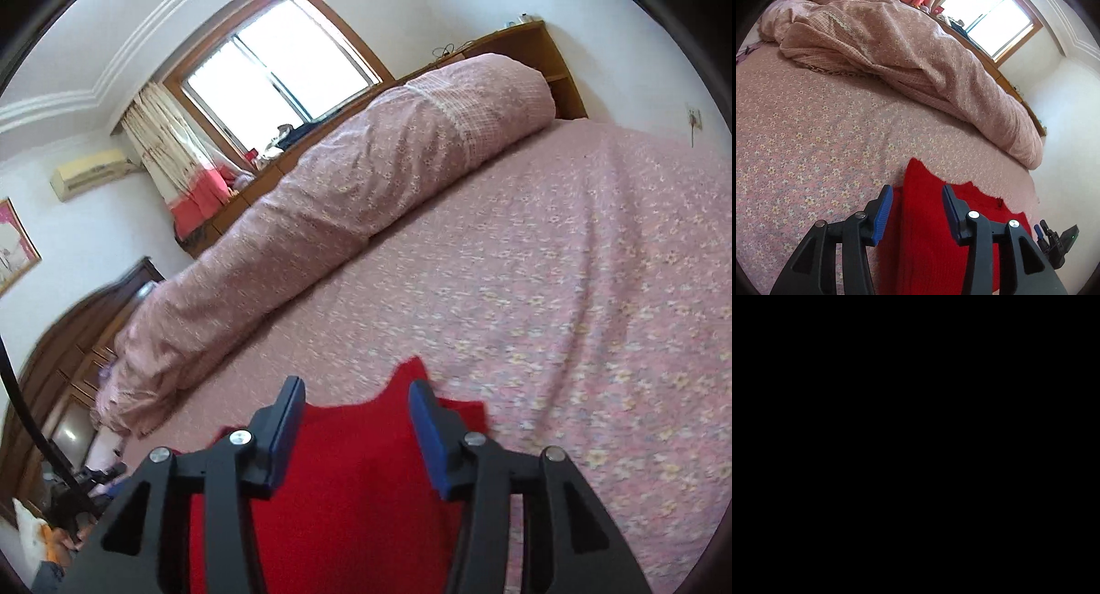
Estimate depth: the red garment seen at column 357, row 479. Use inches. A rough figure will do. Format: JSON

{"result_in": 6}

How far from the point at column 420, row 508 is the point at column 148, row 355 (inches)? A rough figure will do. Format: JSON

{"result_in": 23}

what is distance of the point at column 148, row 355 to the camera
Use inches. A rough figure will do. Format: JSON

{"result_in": 19}

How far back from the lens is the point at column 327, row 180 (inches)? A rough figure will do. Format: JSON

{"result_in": 15}

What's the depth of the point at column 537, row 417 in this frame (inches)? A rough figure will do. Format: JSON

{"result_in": 5}

